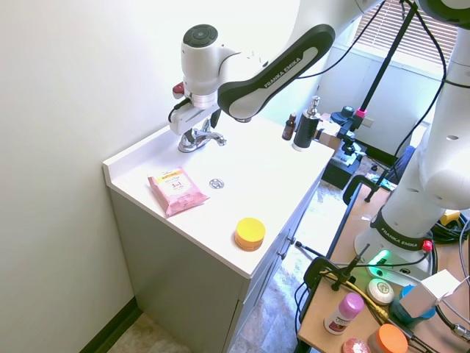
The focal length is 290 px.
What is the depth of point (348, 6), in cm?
47.6
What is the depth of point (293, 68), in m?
0.534
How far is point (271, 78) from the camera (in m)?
0.544
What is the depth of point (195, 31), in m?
0.586
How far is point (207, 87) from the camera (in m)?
0.660
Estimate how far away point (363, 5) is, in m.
0.475
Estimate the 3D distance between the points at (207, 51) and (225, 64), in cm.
5.4
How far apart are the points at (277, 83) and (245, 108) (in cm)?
7.9
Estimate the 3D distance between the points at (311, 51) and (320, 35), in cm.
3.0
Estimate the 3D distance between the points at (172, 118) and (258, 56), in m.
0.248
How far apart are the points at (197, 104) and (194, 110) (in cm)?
2.8
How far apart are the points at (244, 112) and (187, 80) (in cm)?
16.3
